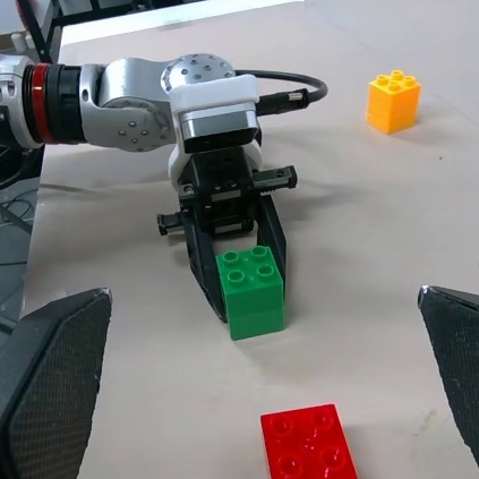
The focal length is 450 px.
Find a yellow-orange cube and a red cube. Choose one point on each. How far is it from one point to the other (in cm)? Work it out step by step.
Yellow-orange cube: at (395, 101), depth ≈ 37.4 cm
Red cube: at (308, 463), depth ≈ 16.9 cm
Gap across the image ≈ 23.7 cm
Depth gap = 37.4 - 16.9 = 20.5 cm
Total distance = √(gap across the image² + depth gap²) = √(23.7² + 20.5²) = 31.3 cm
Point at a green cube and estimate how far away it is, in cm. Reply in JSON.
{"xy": [251, 291], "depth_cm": 23.1}
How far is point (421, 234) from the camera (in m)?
0.294
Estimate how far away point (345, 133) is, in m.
0.401
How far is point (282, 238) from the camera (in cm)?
28.4
